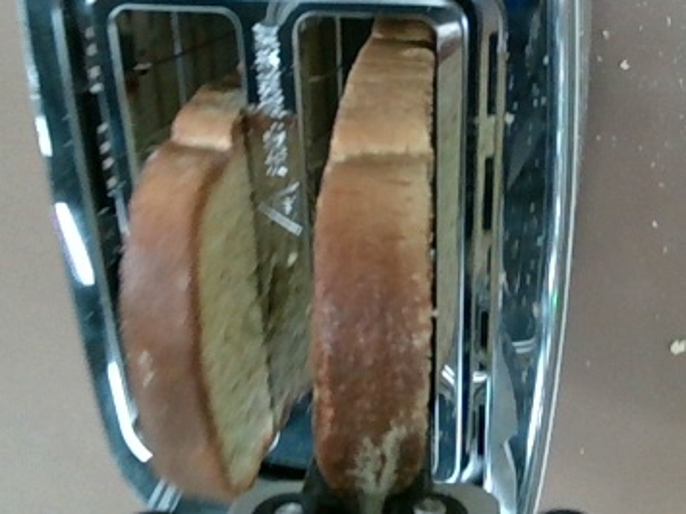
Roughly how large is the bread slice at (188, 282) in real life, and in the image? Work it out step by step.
True size ≈ 9.4 cm
Opposite edges: (172, 138), (213, 497)
Size in pixels = √((213 − 172)² + (497 − 138)²) = 361 px
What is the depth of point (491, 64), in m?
0.177
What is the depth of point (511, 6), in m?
0.171
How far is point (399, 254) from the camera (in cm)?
11.7
